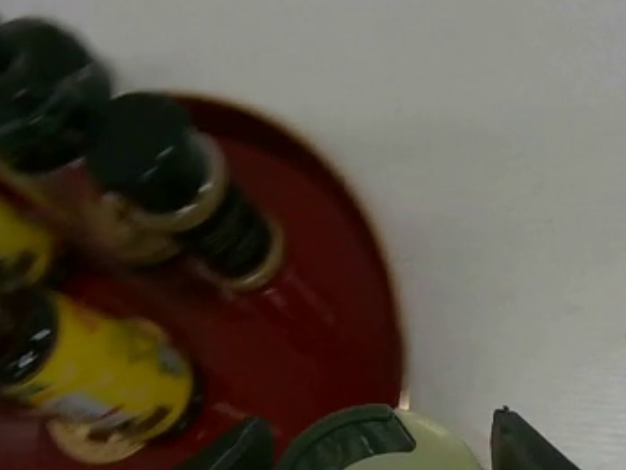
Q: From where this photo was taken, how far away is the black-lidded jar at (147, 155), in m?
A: 0.24 metres
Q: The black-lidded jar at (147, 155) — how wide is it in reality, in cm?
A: 4 centimetres
